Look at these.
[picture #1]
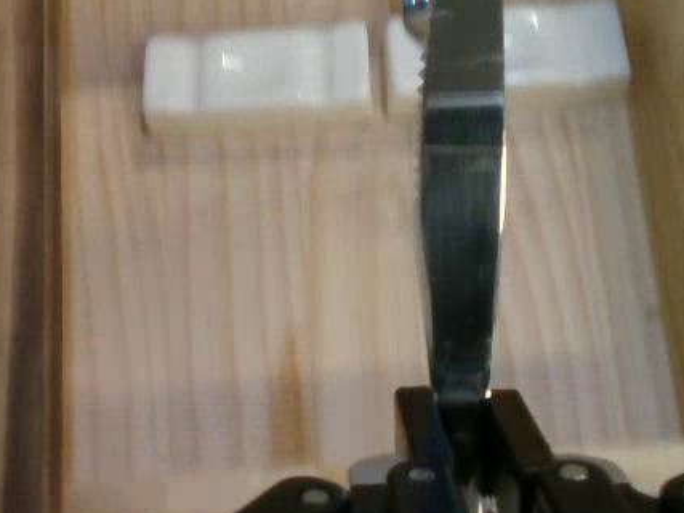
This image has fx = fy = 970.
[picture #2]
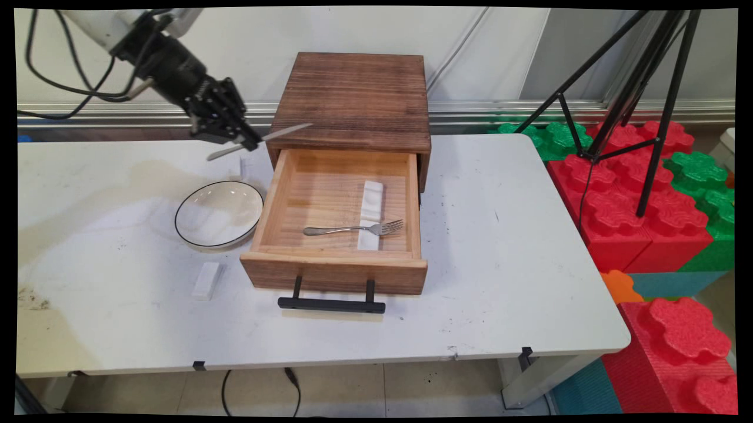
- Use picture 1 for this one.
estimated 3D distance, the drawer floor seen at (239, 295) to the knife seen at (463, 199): 28cm
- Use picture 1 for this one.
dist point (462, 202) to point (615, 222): 29cm
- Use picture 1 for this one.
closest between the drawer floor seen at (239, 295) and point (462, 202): Point (462, 202)
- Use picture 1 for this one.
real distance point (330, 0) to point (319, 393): 19cm
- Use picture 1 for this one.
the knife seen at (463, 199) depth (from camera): 15cm
